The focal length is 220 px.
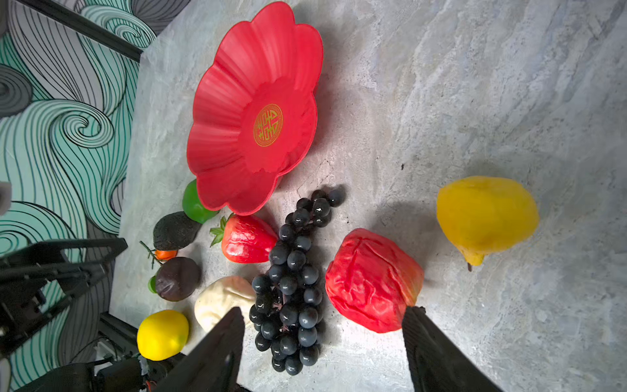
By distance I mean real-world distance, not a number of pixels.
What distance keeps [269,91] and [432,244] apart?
0.937 ft

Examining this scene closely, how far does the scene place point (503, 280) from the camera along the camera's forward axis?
0.162m

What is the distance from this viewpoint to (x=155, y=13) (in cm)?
59.2

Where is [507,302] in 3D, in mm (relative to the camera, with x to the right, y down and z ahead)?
(134, 75, 159)

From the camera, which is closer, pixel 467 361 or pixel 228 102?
pixel 467 361

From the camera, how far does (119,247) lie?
29.3cm

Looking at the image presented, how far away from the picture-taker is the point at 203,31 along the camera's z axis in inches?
18.70

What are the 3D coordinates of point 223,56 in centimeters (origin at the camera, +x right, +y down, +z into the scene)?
(-14.7, -19.0, 32.7)

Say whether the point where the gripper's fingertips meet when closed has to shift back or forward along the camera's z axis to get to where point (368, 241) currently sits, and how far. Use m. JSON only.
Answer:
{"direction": "forward", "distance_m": 0.072}

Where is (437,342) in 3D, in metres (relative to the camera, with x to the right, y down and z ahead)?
(0.037, 0.046, 0.072)

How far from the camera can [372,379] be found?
203mm

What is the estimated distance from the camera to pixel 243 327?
9.8 centimetres

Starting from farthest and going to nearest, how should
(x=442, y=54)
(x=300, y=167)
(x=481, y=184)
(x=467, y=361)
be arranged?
(x=300, y=167) → (x=442, y=54) → (x=481, y=184) → (x=467, y=361)

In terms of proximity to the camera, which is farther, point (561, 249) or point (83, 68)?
point (83, 68)

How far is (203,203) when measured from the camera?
0.974 ft

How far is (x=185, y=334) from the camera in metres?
0.351

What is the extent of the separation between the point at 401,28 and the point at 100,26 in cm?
87.3

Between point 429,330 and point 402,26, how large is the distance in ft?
0.857

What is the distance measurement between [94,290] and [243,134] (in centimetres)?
63.9

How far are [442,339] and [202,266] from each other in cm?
39.4

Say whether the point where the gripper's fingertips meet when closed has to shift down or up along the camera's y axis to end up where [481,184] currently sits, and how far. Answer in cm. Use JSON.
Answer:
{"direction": "up", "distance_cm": 5.6}

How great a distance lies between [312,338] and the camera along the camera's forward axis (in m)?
0.207

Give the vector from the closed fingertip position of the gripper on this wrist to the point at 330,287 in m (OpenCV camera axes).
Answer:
(0.007, 0.017, 0.073)

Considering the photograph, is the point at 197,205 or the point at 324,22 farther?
the point at 197,205

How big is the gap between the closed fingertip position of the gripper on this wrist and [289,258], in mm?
124

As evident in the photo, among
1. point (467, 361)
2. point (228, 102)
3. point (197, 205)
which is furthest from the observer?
point (228, 102)

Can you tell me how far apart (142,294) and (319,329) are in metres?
0.466
